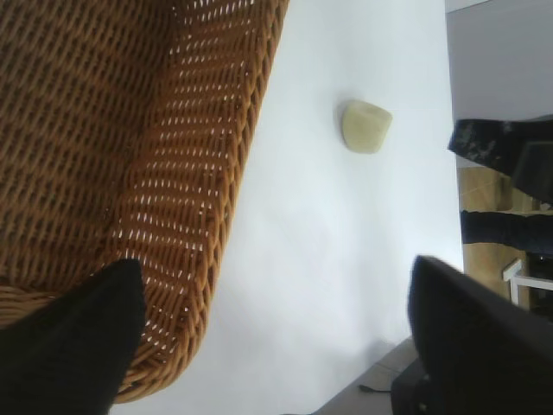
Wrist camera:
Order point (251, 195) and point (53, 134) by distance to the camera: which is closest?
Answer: point (53, 134)
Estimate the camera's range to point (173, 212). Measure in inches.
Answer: 10.4 in
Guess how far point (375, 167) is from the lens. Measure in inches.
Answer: 21.1 in
